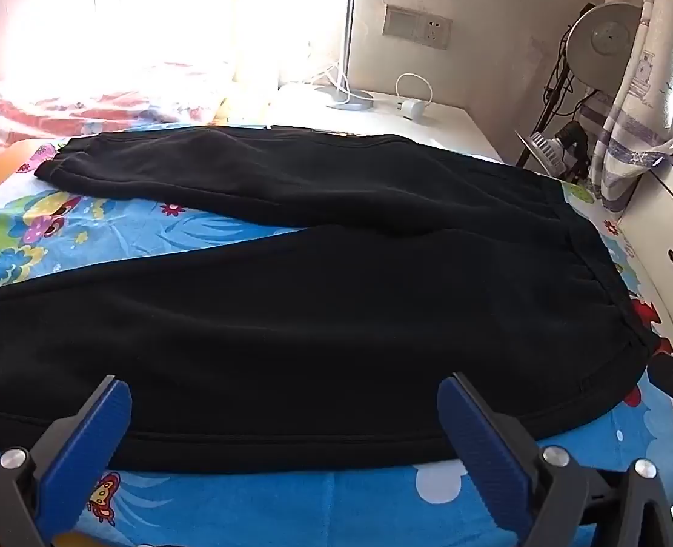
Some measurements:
**The spot at (393,299) and the spot at (427,172): which is further from the camera? Reply in plain English.**
The spot at (427,172), by depth.

**What distance separates the spot at (243,265) from the camera in metres? Round it. Reply in plain English.**
About 0.35 metres.

**Determine whether the spot at (389,475) is positioned at a distance of less than 0.1 metres from the camera.**
no

